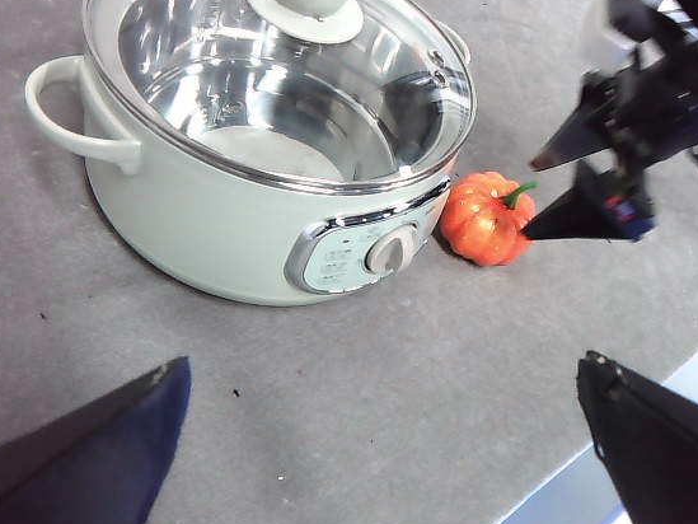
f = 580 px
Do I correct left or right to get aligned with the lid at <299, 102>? Left.
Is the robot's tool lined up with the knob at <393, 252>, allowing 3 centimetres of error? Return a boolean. False
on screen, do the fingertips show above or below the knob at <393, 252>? Below.
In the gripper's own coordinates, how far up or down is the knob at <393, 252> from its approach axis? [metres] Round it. 0.05 metres down.
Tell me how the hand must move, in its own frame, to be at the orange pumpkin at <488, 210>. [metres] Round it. 0.08 metres to the right, then 0.06 metres down, then 0.34 metres forward.
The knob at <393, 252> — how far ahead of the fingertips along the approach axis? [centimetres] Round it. 22 centimetres.
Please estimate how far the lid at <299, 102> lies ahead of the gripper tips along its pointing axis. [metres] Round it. 0.39 metres.
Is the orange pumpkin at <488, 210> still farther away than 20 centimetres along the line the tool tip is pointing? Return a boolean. True
